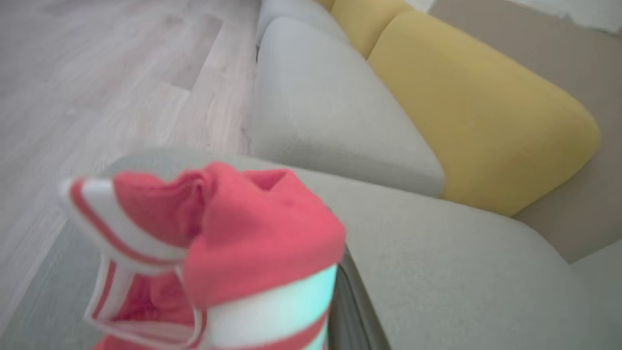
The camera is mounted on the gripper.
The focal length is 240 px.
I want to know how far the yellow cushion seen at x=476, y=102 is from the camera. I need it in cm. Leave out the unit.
77.6
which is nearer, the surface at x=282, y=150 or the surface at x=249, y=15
surface at x=282, y=150
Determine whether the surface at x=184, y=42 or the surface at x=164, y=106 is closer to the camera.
surface at x=164, y=106
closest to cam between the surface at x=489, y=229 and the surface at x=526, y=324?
surface at x=526, y=324
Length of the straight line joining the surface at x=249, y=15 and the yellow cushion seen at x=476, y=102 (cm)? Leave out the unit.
235.5
